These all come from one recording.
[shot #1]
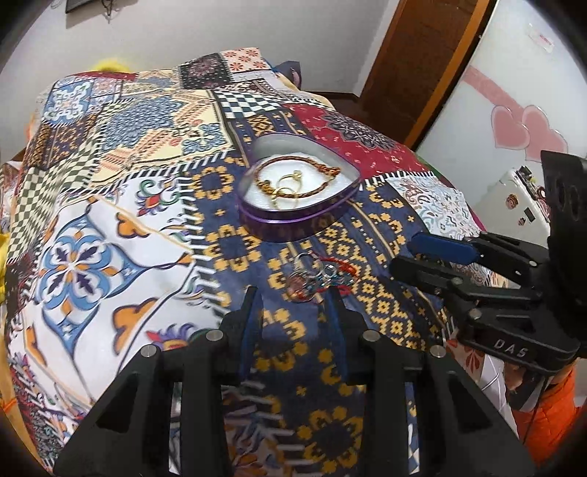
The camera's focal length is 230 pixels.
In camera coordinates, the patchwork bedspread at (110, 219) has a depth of 142 millimeters.
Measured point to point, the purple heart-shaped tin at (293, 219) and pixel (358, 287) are 67 millimeters apart.
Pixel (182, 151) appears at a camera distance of 209 millimeters.
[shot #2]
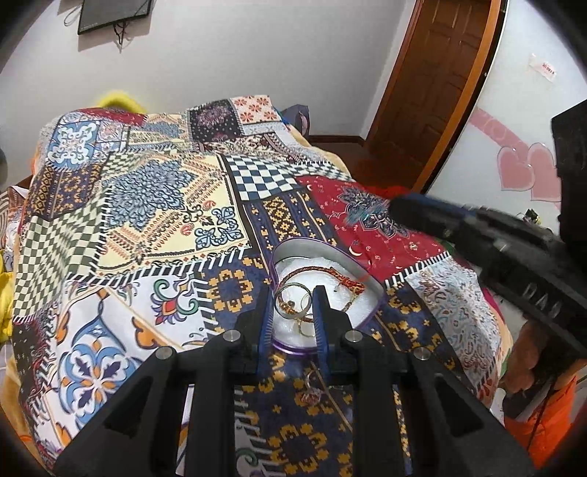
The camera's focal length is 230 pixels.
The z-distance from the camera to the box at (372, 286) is 176 millimeters.
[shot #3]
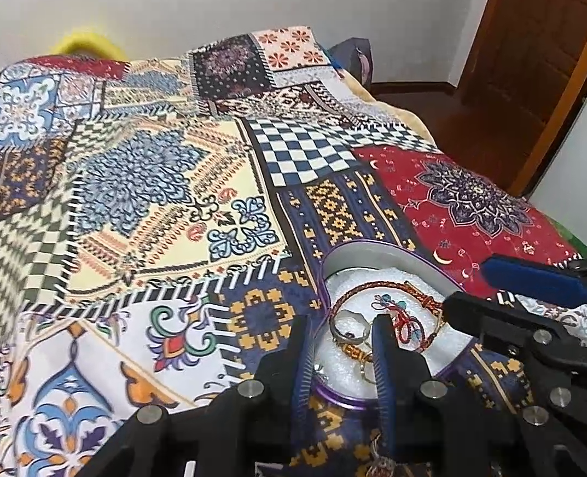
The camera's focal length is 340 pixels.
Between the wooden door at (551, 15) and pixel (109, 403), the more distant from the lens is the wooden door at (551, 15).
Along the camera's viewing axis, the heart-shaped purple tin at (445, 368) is 146 millimeters out.
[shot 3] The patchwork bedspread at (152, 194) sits 257 millimeters from the camera.
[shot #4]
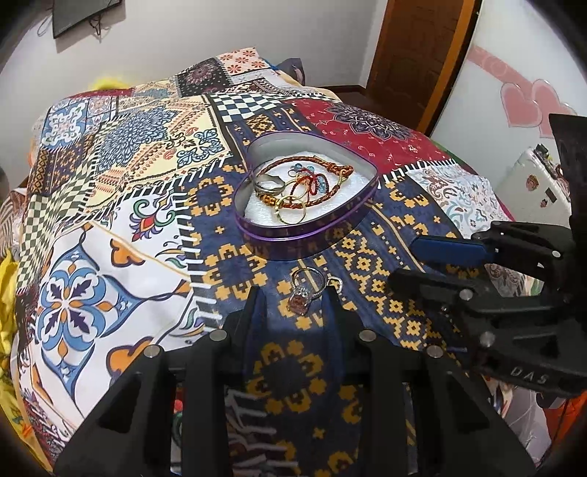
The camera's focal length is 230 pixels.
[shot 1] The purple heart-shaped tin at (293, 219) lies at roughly 153 millimeters from the camera.
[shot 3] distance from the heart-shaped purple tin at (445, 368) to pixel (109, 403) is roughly 179 millimeters
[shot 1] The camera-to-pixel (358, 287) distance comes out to 154 millimeters.
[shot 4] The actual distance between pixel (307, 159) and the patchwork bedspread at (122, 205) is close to 168 millimeters.
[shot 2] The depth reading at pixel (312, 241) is 201 millimeters.
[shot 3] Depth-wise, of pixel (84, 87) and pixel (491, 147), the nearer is pixel (84, 87).
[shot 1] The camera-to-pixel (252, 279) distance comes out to 148 millimeters.
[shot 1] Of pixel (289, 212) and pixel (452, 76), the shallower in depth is pixel (289, 212).
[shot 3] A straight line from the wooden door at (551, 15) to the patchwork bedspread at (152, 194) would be 1941 millimeters long.
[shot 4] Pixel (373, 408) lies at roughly 46 millimeters from the camera.
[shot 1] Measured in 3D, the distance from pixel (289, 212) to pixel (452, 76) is 1144 millimeters.
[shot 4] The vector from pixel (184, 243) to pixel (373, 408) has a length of 149 millimeters.
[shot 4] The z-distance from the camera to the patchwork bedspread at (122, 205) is 157 millimeters.
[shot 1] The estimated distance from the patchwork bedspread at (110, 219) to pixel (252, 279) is 133 millimeters.
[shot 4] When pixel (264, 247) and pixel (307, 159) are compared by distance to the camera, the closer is pixel (264, 247).
